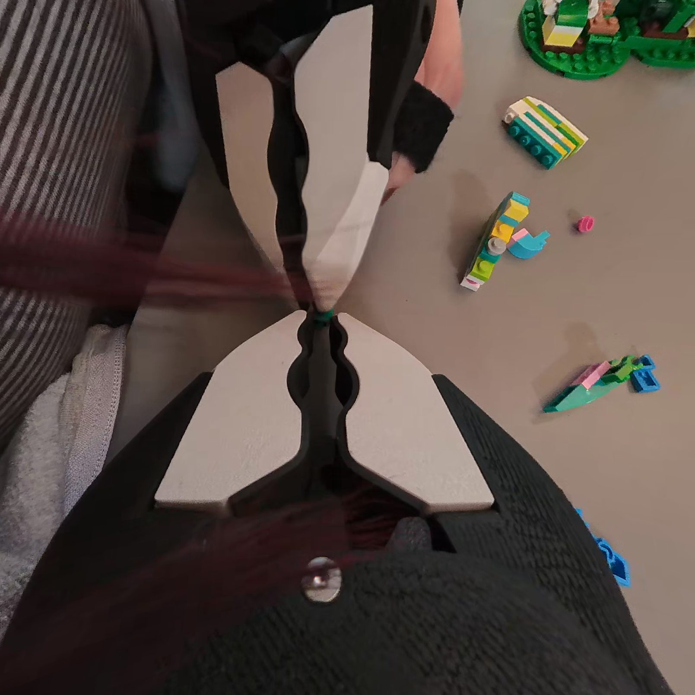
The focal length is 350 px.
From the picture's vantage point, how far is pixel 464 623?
4.8 cm

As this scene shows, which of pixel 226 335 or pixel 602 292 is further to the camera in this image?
pixel 602 292

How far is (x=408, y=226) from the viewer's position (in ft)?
0.573

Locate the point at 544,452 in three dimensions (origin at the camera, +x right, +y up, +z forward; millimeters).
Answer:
(79, -42, 148)

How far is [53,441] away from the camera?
106mm

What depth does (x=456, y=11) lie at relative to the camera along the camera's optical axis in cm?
12.2

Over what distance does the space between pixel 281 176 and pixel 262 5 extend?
49mm

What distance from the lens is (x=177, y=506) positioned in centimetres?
6.2

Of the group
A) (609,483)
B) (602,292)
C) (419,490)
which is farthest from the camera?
(602,292)

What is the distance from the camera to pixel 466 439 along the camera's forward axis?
0.258ft

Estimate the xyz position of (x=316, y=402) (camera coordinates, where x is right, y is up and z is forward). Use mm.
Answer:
(-14, -23, 146)

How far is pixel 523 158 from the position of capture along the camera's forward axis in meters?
0.192

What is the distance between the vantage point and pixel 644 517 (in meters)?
0.144

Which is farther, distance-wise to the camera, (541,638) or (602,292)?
(602,292)

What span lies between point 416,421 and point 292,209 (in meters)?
0.091

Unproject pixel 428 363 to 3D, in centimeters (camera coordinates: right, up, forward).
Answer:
(3.5, -0.7, 15.5)

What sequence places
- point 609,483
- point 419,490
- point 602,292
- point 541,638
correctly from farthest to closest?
point 602,292, point 609,483, point 419,490, point 541,638

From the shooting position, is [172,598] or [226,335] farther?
[226,335]

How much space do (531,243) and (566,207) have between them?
0.130ft

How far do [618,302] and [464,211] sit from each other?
83 mm

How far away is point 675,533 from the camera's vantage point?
14.3 cm

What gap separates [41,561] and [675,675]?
194 millimetres

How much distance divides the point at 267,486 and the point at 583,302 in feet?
0.553
